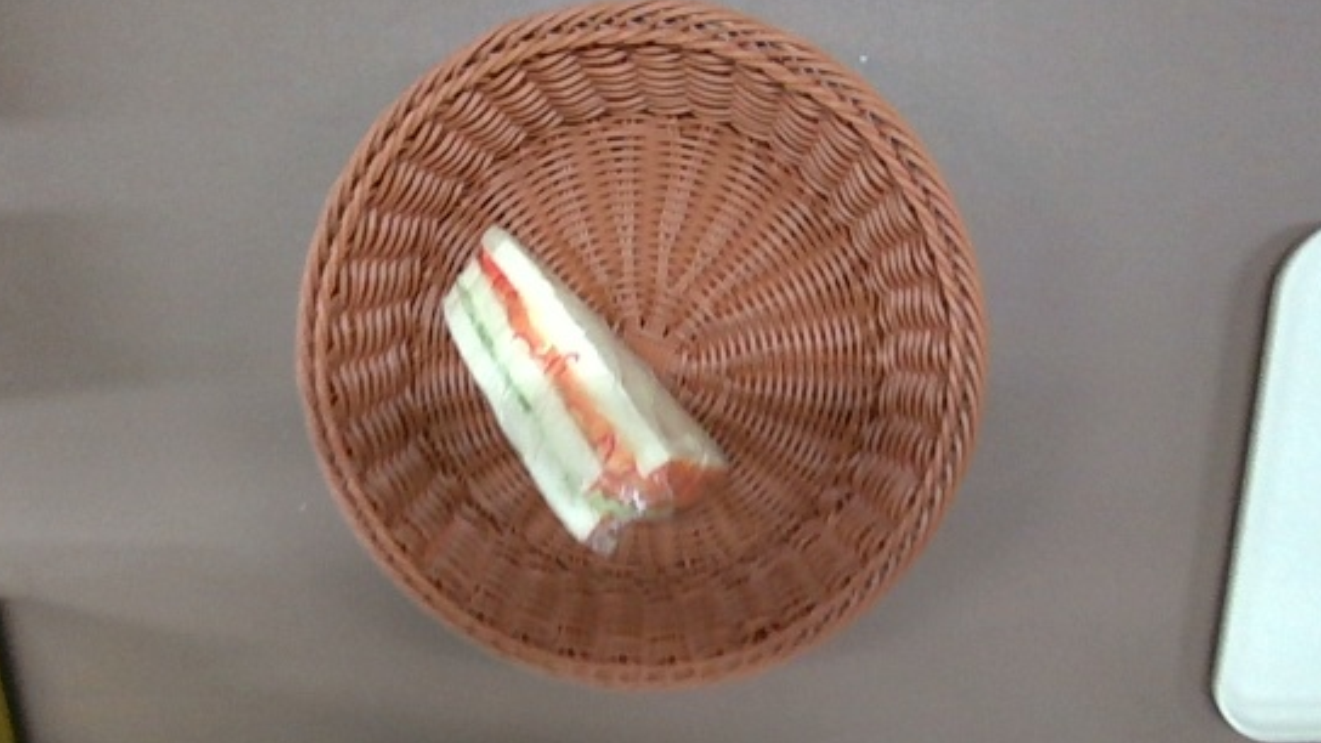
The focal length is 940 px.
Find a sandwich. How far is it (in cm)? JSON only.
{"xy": [579, 387], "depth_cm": 35.8}
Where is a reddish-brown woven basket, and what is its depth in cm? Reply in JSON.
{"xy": [863, 224], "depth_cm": 41.3}
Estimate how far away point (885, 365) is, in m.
0.438
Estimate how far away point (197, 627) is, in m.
0.502
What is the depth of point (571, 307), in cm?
37.8
